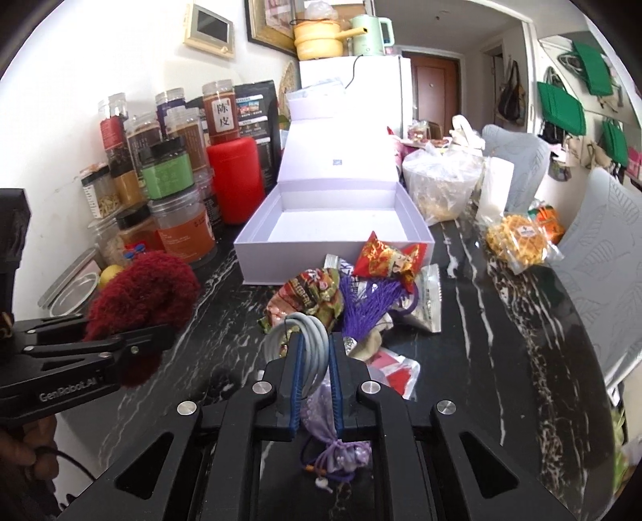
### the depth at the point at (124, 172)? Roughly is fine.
0.30m.

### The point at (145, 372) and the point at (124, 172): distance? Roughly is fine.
Around 0.36m.

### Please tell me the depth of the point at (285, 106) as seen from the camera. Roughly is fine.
It's 0.67m away.

